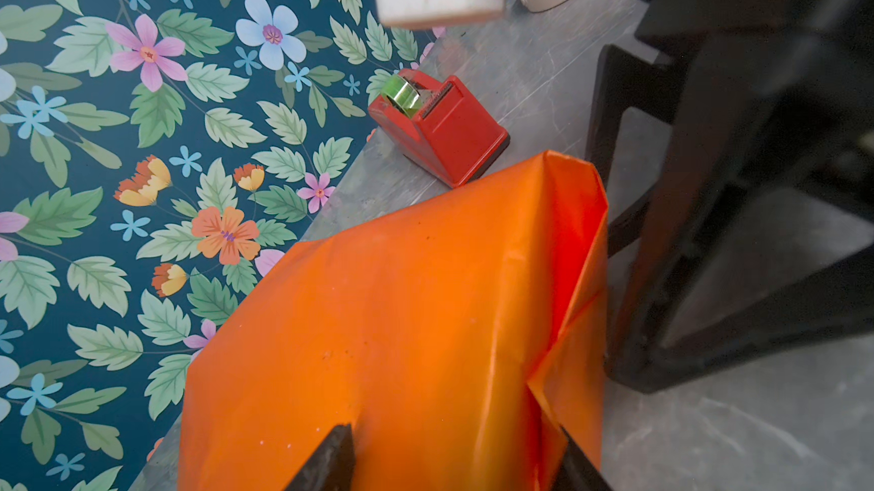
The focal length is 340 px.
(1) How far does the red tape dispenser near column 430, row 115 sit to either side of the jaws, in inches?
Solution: Roughly 0.4 in to the left.
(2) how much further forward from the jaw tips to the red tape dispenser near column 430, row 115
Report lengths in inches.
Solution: Still 7.9 in.
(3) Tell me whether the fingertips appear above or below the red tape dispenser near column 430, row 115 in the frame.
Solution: In the frame, the fingertips are below the red tape dispenser near column 430, row 115.
